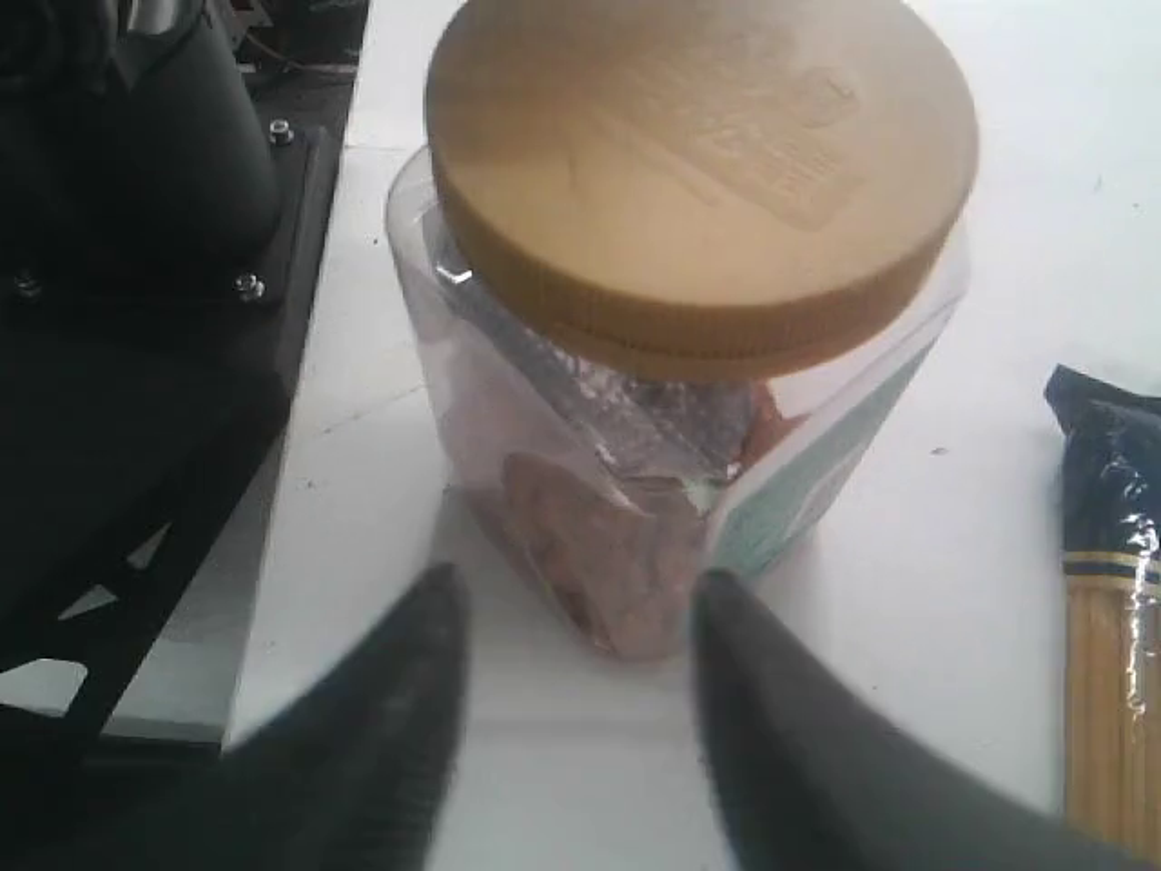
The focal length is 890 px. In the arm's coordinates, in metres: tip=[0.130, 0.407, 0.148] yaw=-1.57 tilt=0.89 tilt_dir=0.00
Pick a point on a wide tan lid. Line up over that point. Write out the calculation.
Wide tan lid: at (699, 153)
Going straight down, the gripper lands at: (564, 786)
Error right in the image ≈ 0.019 m
Error up in the image ≈ 0.073 m
Image right, in the arm's axes = (cos(yaw), sin(yaw)) = (cos(-1.57), sin(-1.57)) = (0.001, -1.000)
Image up, in the arm's axes = (-sin(yaw), cos(yaw)) = (1.000, 0.001)
Move = error right · image right + error up · image up = 0.019 · (0.001, -1.000) + 0.073 · (1.000, 0.001) = (0.073, -0.019) m
Target = tip + move = (0.130, 0.407) + (0.073, -0.019) = (0.203, 0.388) m
Distance to move = √(0.073² + (-0.019)²) = 0.075 m
Lined up before moving (within 0.02 m)? 0.075 ≥ 0.02, so no
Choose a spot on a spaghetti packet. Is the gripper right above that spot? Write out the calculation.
Spaghetti packet: at (1111, 601)
Going straight down, the gripper lands at: (564, 786)
Error right in the image ≈ 0.151 m
Error up in the image ≈ 0.046 m
Image right, in the arm's axes = (cos(yaw), sin(yaw)) = (cos(-1.57), sin(-1.57)) = (0.001, -1.000)
Image up, in the arm's axes = (-sin(yaw), cos(yaw)) = (1.000, 0.001)
Move = error right · image right + error up · image up = 0.151 · (0.001, -1.000) + 0.046 · (1.000, 0.001) = (0.046, -0.151) m
Target = tip + move = (0.130, 0.407) + (0.046, -0.151) = (0.176, 0.256) m
Distance to move = √(0.046² + (-0.151)²) = 0.158 m
Lined up (within 0.02 m)? 0.158 ≥ 0.02, so no
